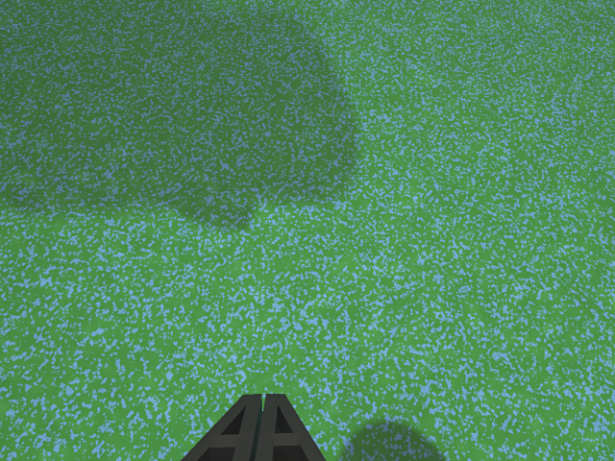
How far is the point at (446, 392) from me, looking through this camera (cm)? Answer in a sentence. The point at (446, 392) has a depth from the camera of 15.4cm.
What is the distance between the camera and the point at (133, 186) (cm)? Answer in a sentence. Relative to the camera, the point at (133, 186) sits at a depth of 19.0cm.
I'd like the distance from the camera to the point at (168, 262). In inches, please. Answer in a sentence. From where the picture was taken, the point at (168, 262) is about 6.8in away.
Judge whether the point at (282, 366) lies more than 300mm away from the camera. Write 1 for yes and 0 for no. 0
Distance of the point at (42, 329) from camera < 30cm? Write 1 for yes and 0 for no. 1
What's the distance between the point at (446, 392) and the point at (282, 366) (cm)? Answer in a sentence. The 3D distance between the point at (446, 392) and the point at (282, 366) comes to 7.2cm.
